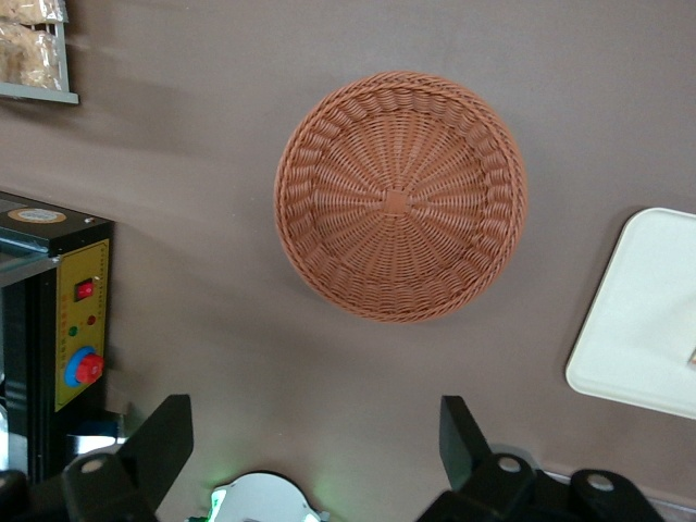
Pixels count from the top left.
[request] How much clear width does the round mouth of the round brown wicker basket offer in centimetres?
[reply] 27
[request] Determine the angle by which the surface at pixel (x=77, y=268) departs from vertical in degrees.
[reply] 1
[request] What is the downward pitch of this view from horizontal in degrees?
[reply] 73
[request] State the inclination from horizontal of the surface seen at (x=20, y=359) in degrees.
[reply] 7
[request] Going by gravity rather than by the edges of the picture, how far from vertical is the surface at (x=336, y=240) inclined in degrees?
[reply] 88
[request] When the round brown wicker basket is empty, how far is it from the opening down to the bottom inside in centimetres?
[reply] 5
